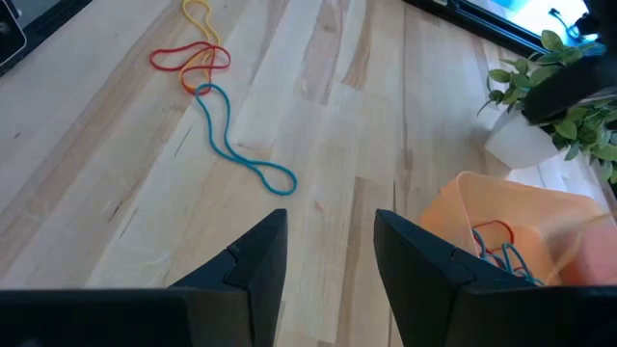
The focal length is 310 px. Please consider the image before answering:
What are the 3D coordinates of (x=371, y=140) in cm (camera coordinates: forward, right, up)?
(35.4, 7.3, 3.5)

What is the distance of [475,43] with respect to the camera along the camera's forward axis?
1.854 feet

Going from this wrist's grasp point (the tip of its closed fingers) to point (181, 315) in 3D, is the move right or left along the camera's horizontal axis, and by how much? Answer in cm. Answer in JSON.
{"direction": "left", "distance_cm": 2.4}

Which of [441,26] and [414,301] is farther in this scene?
[441,26]

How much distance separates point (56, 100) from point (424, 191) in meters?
0.35

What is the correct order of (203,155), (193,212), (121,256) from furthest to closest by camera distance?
(203,155) > (193,212) > (121,256)

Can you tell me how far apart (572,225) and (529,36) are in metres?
0.45

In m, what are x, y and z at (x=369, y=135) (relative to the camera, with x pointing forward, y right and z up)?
(0.357, 0.071, 0.041)

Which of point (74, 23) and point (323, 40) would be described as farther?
point (323, 40)

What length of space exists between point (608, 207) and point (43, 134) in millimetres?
658

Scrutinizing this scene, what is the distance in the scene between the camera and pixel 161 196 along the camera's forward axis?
24.7 centimetres

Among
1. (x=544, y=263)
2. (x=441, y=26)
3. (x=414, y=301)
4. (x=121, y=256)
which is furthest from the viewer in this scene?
(x=441, y=26)

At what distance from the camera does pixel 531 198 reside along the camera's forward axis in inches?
12.13

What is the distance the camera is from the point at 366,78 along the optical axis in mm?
409

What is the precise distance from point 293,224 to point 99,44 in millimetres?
255

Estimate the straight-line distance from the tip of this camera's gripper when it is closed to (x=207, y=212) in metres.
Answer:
0.17

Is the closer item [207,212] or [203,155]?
[207,212]

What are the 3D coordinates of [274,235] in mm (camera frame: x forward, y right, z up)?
(83, -9, -17)

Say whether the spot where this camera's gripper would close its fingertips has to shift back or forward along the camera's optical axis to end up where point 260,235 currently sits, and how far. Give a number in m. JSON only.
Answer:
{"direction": "back", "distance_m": 0.026}

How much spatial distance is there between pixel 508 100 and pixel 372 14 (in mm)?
252

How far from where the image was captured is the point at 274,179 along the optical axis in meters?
0.29

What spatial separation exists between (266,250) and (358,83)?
0.36 meters

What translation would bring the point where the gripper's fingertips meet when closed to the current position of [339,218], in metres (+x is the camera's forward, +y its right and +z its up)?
(0.180, 0.020, -0.024)

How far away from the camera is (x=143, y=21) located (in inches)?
13.18

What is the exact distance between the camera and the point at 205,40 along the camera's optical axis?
350 mm

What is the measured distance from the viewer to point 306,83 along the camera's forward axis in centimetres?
36.7

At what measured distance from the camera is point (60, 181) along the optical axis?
9.01 inches
